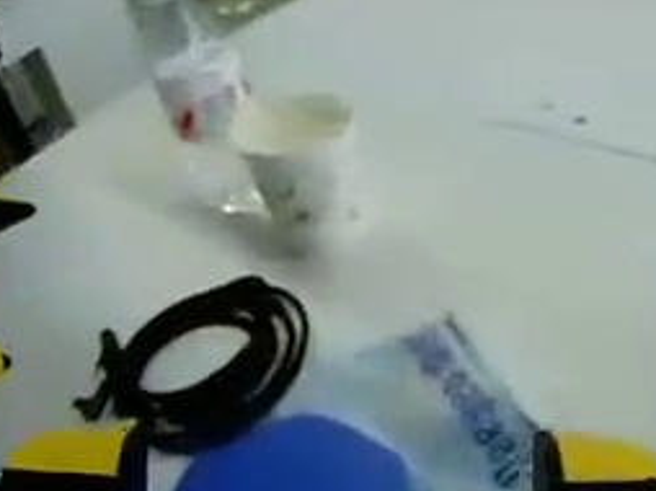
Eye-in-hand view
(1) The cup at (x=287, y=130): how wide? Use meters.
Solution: The cup at (x=287, y=130): about 0.058 meters.
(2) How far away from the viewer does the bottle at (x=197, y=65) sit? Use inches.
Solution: Depth: 12.8 inches.
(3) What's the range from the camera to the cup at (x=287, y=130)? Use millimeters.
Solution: Looks like 327 millimeters.
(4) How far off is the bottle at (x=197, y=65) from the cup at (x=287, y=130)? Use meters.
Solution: The distance is about 0.070 meters.
